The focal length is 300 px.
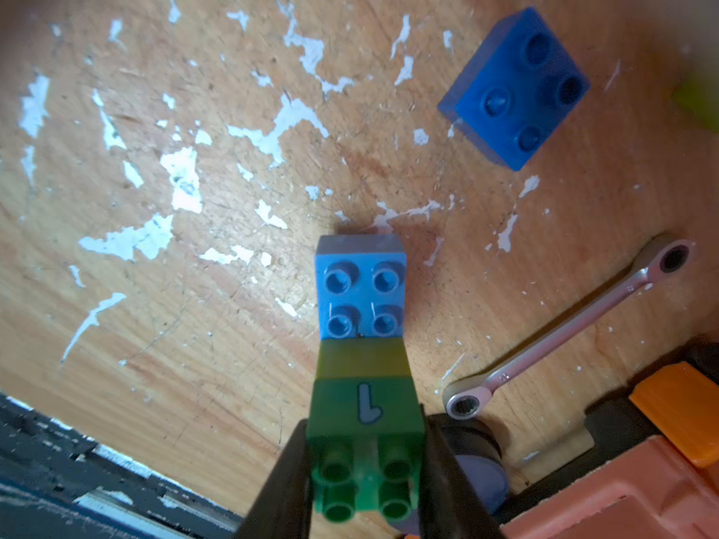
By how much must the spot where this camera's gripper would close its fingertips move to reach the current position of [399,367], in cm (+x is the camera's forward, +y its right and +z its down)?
(0.1, 1.0, -2.0)

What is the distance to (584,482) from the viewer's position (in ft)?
0.538

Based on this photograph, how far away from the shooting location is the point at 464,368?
6.55 inches

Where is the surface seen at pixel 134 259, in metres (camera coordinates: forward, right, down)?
(0.128, -0.093, -0.004)

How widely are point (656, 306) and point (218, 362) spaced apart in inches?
9.01

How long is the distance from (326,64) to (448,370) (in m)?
0.146

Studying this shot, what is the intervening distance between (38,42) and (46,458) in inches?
7.92

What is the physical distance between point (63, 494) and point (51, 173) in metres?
0.194

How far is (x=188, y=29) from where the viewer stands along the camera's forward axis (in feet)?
0.315

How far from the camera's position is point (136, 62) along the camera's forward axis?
9.9 cm

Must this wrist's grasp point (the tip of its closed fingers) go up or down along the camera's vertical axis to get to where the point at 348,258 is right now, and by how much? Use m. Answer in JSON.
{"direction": "up", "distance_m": 0.053}

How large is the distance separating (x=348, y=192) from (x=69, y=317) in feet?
0.441

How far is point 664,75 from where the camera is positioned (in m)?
0.109

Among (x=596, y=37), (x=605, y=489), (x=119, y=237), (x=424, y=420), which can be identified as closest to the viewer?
(x=424, y=420)

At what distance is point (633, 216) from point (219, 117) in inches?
6.98

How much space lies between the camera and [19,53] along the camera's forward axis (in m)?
0.096

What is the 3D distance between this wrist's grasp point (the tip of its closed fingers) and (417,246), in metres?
0.073

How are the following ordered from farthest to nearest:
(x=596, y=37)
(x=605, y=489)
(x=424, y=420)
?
(x=605, y=489)
(x=596, y=37)
(x=424, y=420)

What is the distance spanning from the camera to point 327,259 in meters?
0.103

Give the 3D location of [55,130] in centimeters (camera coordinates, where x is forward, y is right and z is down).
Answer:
(10.6, -10.4, -4.5)

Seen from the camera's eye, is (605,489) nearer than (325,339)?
No

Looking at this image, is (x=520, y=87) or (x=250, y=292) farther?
(x=250, y=292)

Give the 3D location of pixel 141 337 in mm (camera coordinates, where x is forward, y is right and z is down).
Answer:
(145, -102, 30)

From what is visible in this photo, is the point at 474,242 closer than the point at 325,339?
No

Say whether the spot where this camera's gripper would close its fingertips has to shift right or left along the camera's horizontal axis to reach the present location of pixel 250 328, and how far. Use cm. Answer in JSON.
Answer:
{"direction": "left", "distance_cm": 5.5}

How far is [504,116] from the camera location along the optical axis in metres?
0.092

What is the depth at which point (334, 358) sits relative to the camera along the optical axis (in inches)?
3.97
